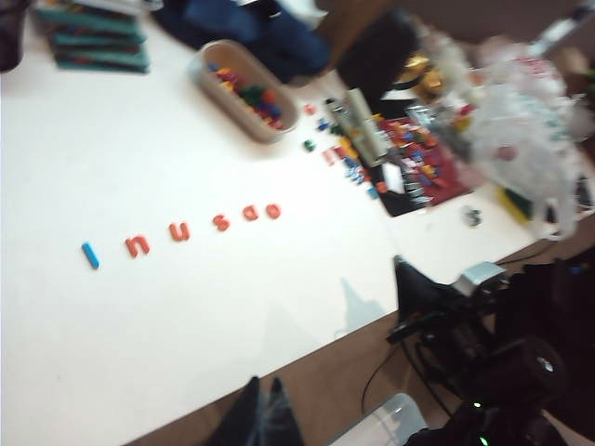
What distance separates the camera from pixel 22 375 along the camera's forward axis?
0.391 m

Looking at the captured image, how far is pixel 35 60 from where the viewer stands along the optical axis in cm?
55.5

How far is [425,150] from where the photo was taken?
3.297ft

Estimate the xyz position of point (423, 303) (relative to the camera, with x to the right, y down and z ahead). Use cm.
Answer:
(14.5, 9.7, 51.8)

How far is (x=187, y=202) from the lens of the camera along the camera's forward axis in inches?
22.85

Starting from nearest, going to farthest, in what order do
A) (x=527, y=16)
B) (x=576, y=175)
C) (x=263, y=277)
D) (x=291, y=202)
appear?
(x=263, y=277) → (x=291, y=202) → (x=576, y=175) → (x=527, y=16)

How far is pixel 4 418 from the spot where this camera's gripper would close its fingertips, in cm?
39.8

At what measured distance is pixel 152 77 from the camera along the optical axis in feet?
2.141

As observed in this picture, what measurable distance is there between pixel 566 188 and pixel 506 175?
0.465ft

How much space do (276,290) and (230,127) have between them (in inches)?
11.16

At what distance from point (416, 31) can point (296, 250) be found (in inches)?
21.60

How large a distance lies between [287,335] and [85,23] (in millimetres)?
508

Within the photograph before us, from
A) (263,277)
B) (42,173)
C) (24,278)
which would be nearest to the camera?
(24,278)

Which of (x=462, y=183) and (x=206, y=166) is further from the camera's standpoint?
(x=462, y=183)

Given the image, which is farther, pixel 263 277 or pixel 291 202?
pixel 291 202

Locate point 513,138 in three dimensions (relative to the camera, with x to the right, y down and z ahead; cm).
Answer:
(52.1, -21.3, 106.2)

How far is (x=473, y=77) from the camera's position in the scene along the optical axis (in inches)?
48.34

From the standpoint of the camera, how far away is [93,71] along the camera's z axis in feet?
1.961

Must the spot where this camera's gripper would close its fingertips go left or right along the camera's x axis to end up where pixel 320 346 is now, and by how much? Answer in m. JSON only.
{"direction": "right", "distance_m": 0.030}

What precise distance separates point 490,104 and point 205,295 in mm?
917

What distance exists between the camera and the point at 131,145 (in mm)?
574

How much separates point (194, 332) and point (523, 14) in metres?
1.381

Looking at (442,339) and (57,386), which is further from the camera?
(442,339)

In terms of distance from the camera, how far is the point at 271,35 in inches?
28.70

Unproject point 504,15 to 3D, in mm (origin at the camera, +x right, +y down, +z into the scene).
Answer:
(596, -626, 1270)

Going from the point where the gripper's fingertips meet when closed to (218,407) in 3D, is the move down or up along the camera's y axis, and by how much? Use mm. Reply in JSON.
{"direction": "down", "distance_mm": 168}

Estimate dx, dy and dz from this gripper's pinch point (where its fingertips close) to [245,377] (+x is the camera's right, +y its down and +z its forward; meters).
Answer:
(-0.062, 0.147, 0.414)
